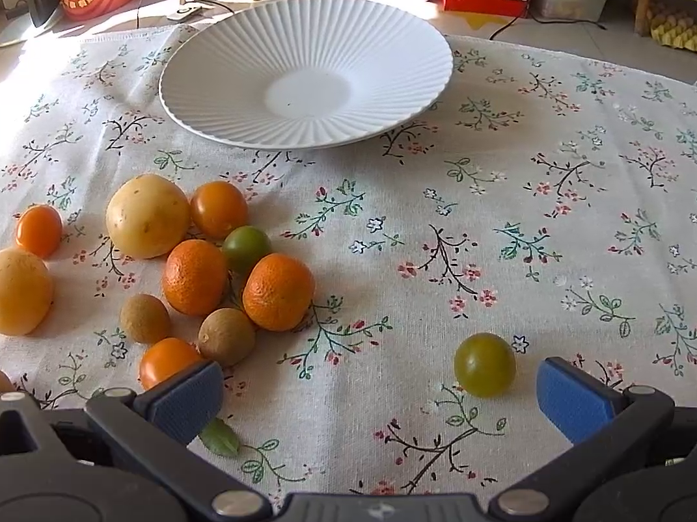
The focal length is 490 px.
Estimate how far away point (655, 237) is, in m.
0.285
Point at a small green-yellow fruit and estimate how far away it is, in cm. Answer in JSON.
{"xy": [485, 365], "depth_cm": 20.5}
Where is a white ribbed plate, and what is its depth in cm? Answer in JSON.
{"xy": [228, 95], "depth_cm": 32.9}
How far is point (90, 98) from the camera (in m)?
0.334
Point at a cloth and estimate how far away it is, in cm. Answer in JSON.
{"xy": [644, 231], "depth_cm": 28.7}
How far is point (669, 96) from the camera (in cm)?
40.4
